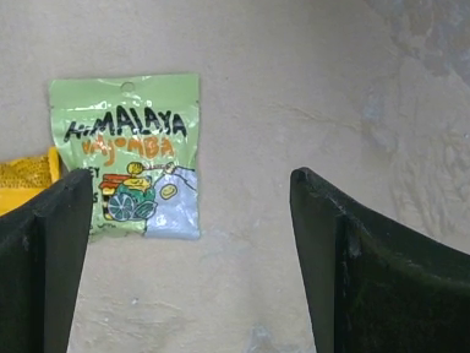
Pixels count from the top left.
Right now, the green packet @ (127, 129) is 14.5 cm from the gripper tips.
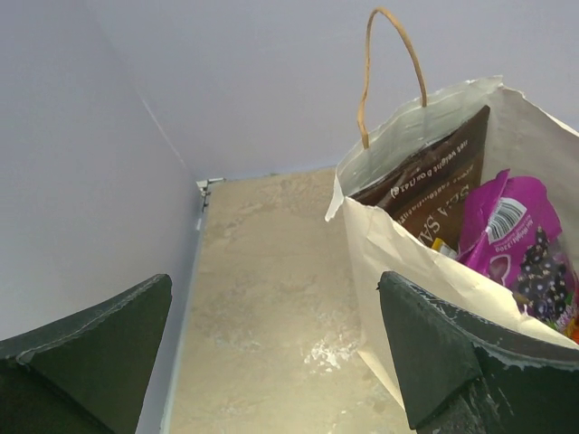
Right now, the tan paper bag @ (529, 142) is 29.9 cm from the gripper tips.
